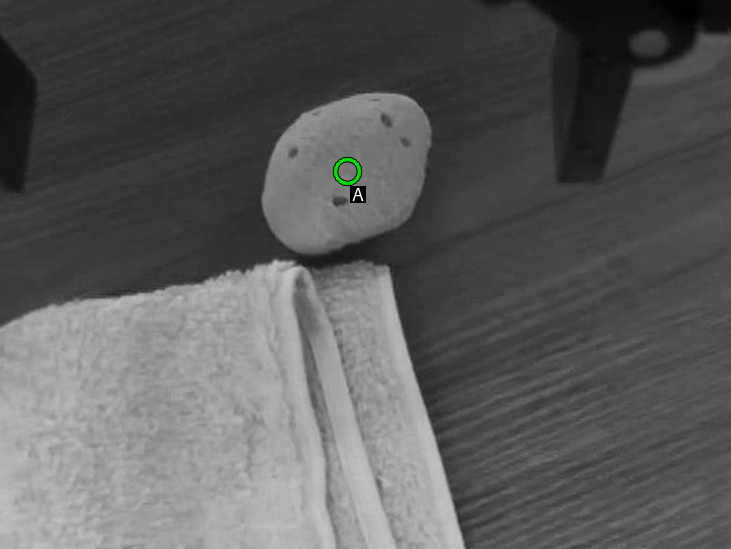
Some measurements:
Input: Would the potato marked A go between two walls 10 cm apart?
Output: yep
